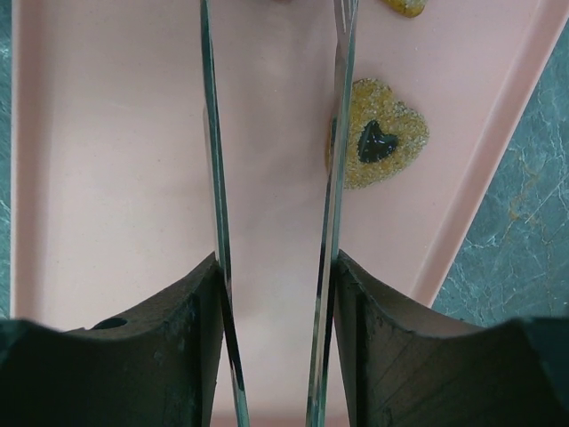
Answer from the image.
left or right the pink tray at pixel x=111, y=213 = left
